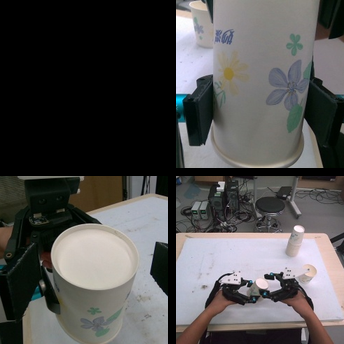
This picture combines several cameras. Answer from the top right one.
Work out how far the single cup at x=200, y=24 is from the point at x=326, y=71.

127.5 centimetres

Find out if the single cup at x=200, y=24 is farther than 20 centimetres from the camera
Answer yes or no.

yes

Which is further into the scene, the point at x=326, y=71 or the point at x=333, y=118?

the point at x=326, y=71

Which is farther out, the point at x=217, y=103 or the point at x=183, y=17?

the point at x=183, y=17

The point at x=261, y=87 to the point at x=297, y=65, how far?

1.9 centimetres

